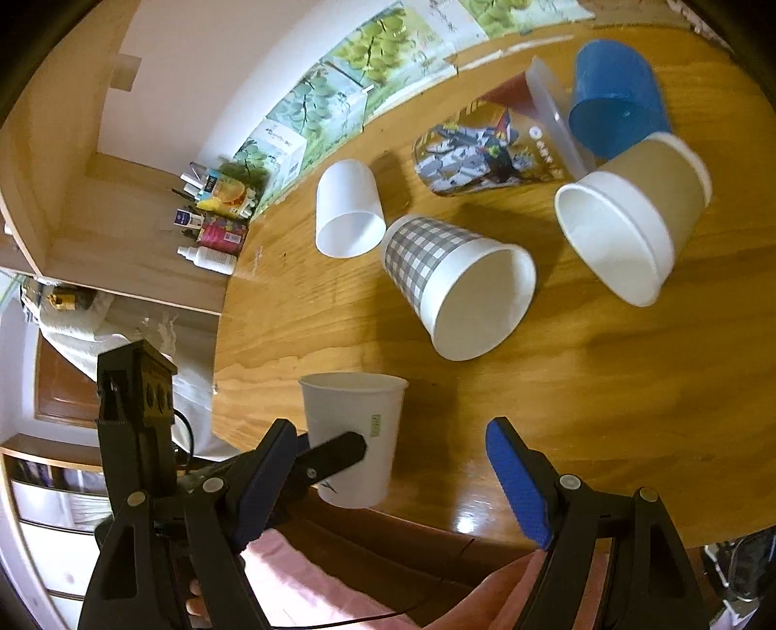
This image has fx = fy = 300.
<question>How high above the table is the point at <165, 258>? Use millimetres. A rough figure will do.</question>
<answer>Around 157 mm</answer>
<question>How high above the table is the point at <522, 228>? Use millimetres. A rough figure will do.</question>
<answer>Around 0 mm</answer>
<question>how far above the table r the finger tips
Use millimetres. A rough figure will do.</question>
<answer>Around 78 mm</answer>
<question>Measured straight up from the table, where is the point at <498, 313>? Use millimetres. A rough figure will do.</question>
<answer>Around 18 mm</answer>
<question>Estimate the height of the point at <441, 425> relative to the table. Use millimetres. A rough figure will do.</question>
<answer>Around 0 mm</answer>
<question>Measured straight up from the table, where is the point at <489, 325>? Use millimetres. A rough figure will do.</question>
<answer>Around 18 mm</answer>
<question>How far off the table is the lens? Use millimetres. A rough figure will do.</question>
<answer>Around 182 mm</answer>
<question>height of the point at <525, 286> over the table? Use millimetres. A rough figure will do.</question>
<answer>Around 17 mm</answer>
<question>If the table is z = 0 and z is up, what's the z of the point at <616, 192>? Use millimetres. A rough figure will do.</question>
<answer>Around 69 mm</answer>
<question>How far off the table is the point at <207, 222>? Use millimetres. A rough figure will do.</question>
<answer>Around 93 mm</answer>
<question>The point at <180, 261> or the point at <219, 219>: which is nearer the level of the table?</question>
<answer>The point at <219, 219></answer>
